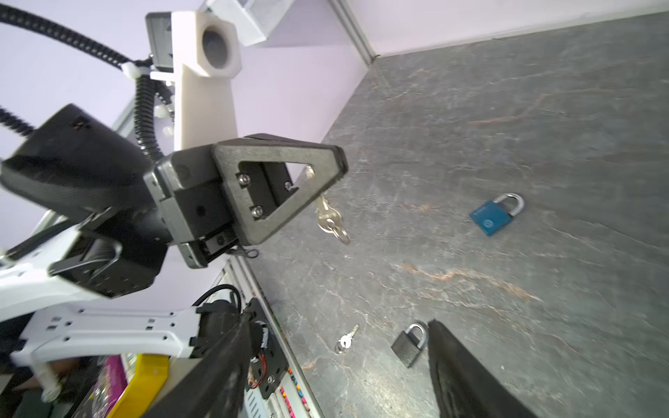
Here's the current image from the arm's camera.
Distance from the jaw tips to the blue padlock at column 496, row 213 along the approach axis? Ignoring sideways offset, the blue padlock at column 496, row 213 is ahead of the fingertips along the gripper's axis by 21.4 centimeters.
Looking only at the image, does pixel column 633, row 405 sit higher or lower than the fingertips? Pixel column 633, row 405 is lower in the image.
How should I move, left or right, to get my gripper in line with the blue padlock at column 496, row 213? Aligning the TCP with the blue padlock at column 496, row 213 requires a shift to the right.
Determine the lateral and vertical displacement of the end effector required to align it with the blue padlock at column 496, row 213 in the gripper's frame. To center the blue padlock at column 496, row 213 on the tool axis, the gripper moves 21.7 centimeters to the right and 7.0 centimeters down.
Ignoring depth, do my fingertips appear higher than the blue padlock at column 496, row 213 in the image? No.
